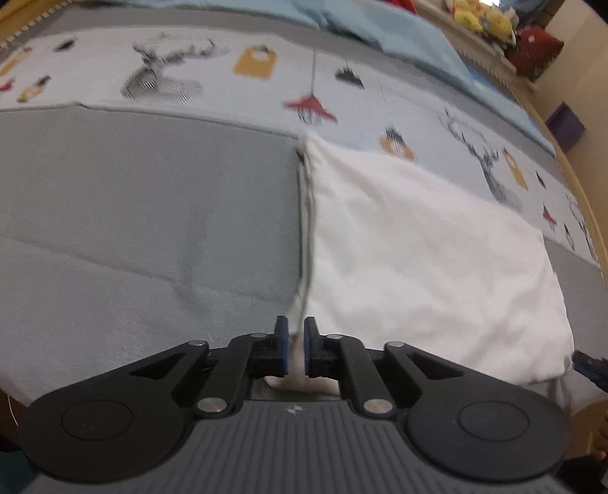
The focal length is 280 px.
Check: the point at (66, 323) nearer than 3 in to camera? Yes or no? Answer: no
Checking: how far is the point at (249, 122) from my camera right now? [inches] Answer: It's roughly 12.3 in from the lens.
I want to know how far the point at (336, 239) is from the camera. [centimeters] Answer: Somewhere near 23.4 cm.
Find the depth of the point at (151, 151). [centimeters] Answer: About 25.9 cm.
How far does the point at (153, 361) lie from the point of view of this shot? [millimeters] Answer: Its depth is about 78 mm.
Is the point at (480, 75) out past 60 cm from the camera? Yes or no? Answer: yes
